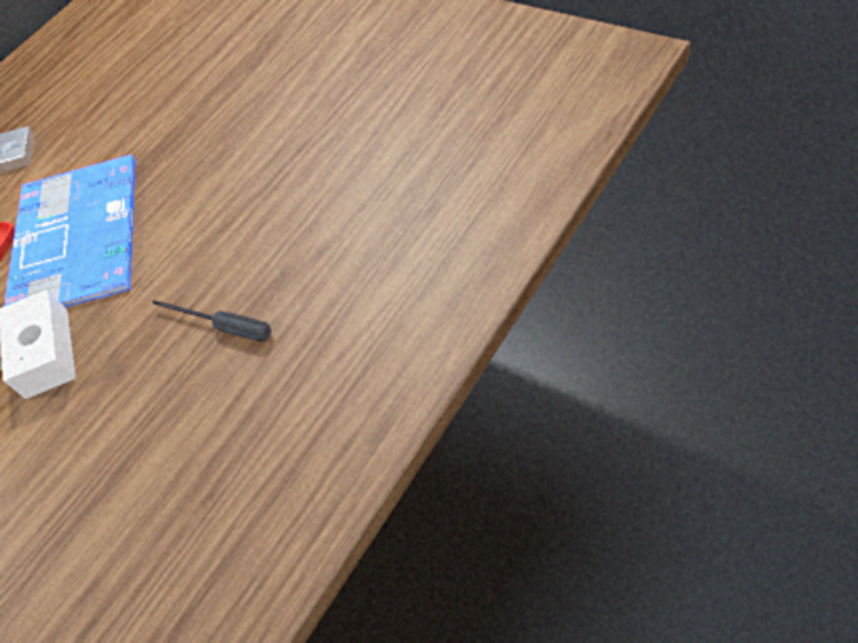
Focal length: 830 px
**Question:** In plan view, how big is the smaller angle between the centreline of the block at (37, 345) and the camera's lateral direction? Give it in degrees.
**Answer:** 69

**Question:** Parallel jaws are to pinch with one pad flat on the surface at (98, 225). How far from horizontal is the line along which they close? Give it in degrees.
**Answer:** 90

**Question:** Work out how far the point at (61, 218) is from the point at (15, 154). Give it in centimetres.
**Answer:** 15.3

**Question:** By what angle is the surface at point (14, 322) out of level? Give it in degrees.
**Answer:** 1

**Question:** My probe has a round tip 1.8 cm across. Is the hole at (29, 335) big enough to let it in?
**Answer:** yep

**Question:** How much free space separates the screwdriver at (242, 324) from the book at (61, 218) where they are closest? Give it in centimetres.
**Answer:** 4.9

